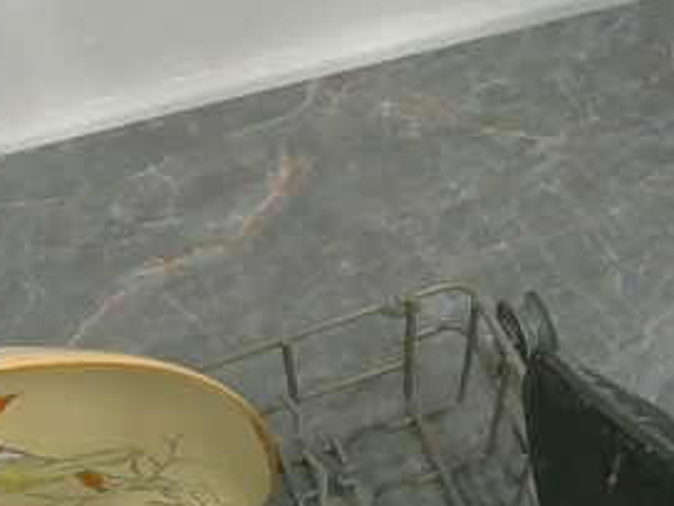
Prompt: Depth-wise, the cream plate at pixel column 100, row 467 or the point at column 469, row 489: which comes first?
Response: The cream plate at pixel column 100, row 467.

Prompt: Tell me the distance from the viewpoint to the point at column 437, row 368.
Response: 508 millimeters.

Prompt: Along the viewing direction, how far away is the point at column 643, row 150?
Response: 589 millimeters.

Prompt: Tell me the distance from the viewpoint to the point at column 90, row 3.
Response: 570 millimeters.

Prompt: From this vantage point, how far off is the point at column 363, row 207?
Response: 570 millimeters.

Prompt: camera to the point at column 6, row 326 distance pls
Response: 529 millimeters.

